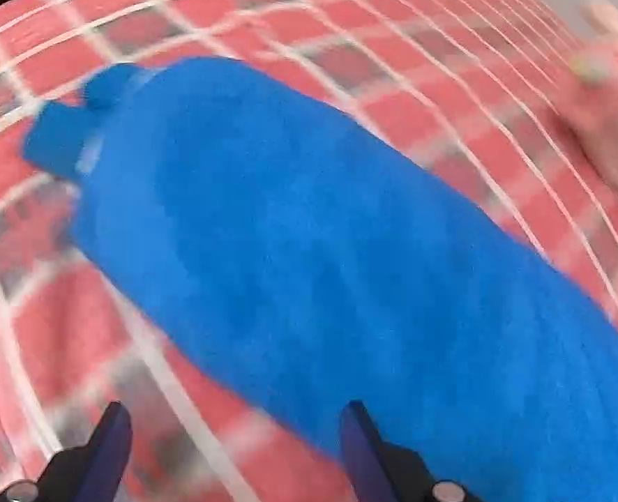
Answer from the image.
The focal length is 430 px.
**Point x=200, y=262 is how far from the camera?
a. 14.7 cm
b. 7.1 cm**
a. 14.7 cm

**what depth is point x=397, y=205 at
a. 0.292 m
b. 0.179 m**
b. 0.179 m

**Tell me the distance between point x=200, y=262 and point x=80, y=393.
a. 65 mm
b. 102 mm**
a. 65 mm

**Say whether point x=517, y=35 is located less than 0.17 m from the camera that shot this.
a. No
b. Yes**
a. No

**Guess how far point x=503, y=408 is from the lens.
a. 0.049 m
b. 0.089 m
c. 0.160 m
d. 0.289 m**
c. 0.160 m

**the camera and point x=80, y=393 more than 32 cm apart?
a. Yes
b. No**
b. No

